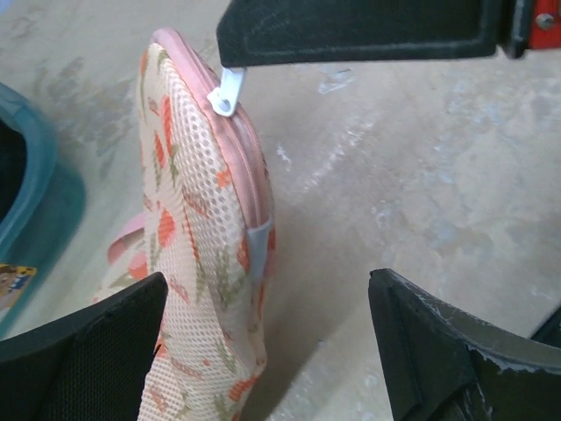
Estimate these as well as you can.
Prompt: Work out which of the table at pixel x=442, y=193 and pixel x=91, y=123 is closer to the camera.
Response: the table at pixel x=442, y=193

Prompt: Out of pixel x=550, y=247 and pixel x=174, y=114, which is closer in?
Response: pixel x=174, y=114

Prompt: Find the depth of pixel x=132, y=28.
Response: about 439 millimeters

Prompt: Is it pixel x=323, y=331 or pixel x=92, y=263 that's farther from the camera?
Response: pixel x=92, y=263

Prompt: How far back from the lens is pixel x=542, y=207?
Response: about 263 millimeters

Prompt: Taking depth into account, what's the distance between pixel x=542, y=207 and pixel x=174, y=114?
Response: about 260 millimeters

